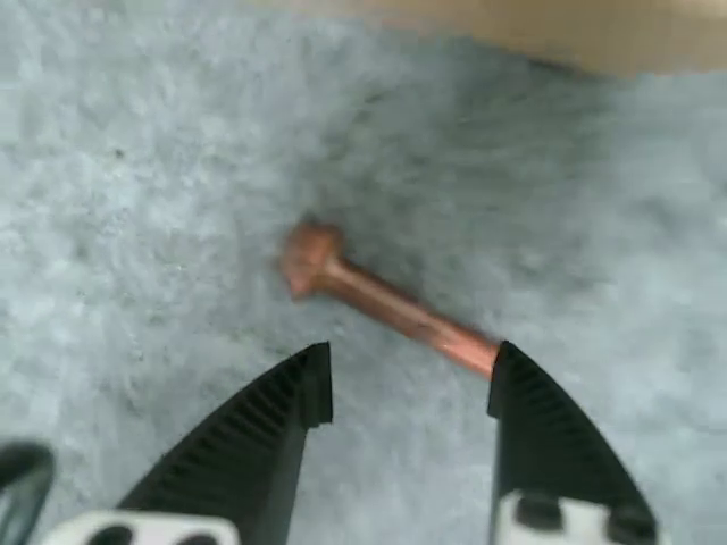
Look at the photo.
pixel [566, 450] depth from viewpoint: 3.3 in
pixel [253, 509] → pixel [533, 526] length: 1.6 in
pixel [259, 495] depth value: 3.2 in
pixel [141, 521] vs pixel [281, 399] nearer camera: pixel [141, 521]
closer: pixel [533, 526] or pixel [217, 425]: pixel [533, 526]
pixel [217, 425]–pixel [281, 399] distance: 0.6 in
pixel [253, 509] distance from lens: 3.1 in
